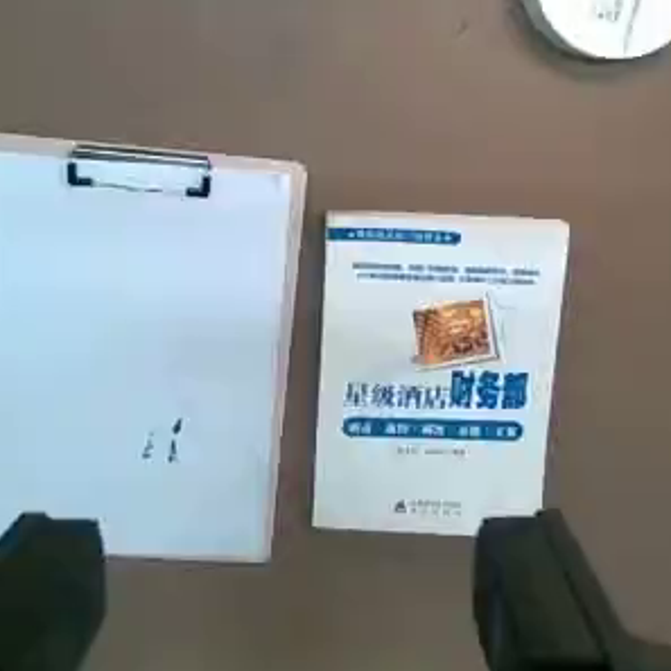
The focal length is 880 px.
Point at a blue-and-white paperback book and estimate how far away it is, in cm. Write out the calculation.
Location: (441, 303)
Opposite edges: (322, 368), (552, 379)
Size in pixels = sqrt((552 - 322)^2 + (379 - 368)^2) = 230 px
Real size: about 16.7 cm
Depth = focal length * real size / size in pixels = 880 * 16.7 / 230 = 63.9 cm
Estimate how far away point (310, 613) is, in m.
0.69
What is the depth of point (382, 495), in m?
0.65
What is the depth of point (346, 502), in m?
0.65
